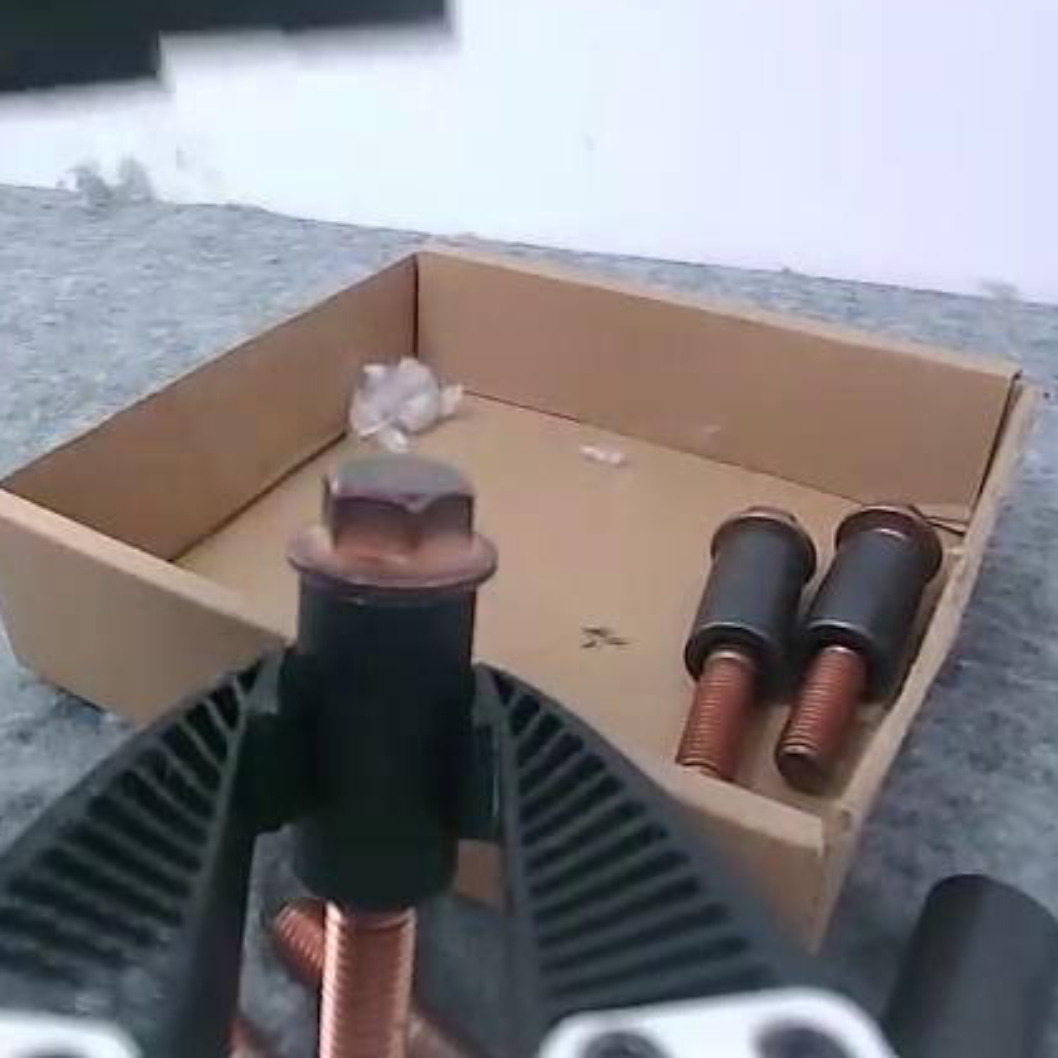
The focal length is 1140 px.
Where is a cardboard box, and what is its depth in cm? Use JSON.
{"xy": [142, 573], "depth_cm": 18.9}
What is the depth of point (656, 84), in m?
0.413
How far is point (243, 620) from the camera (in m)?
0.177
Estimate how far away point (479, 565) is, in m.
0.117
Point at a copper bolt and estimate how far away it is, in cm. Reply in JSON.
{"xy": [812, 741], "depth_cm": 19.4}
